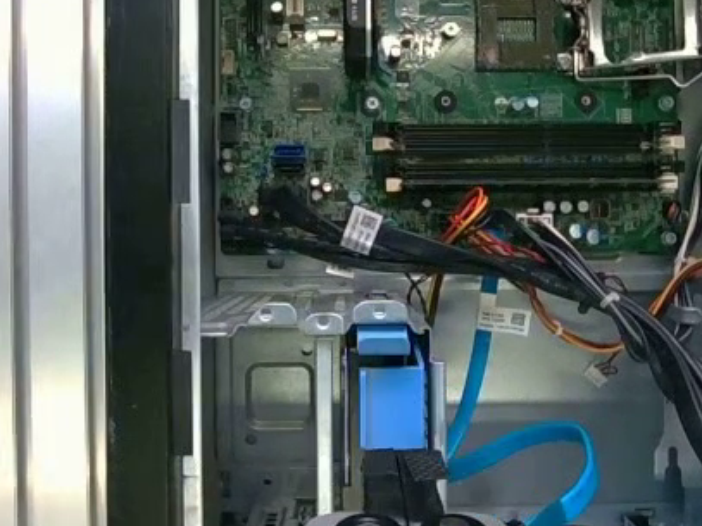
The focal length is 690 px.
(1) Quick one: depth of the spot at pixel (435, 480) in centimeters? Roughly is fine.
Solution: Roughly 15 cm from the viewpoint.
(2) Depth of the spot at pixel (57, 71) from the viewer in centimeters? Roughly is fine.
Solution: Its depth is about 37 cm.
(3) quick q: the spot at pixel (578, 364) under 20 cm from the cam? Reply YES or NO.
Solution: NO
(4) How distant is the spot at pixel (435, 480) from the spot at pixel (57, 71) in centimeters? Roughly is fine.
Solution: Roughly 32 cm in a straight line.
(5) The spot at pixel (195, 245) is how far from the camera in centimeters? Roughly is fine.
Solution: Approximately 21 cm.
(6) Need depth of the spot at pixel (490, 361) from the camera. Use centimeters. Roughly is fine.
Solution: Looks like 38 cm.
